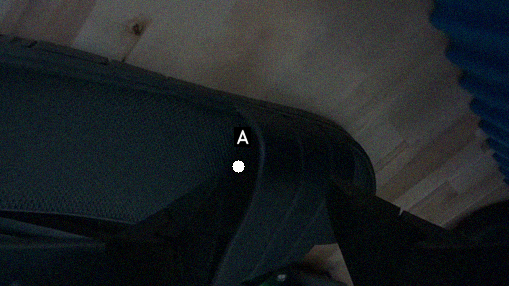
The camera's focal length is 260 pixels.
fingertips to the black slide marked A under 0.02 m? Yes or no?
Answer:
no
